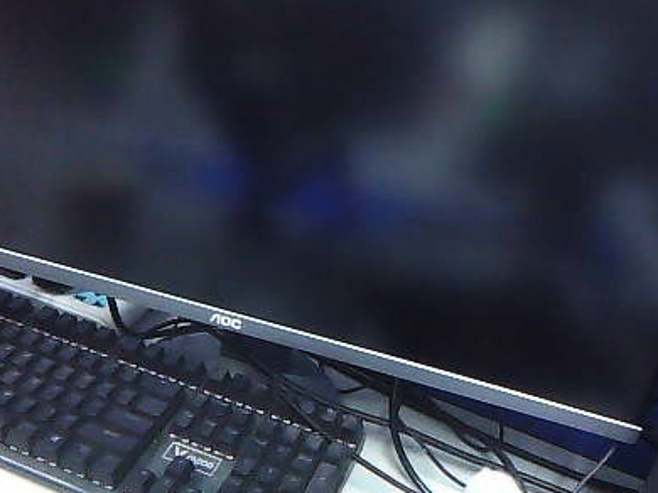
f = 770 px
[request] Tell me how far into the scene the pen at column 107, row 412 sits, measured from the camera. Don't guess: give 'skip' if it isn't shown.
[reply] skip
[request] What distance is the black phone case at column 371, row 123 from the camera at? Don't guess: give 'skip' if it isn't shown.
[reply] skip
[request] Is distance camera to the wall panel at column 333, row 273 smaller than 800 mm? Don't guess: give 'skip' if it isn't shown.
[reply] skip
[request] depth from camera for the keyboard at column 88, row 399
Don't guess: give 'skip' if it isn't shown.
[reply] Around 632 mm.
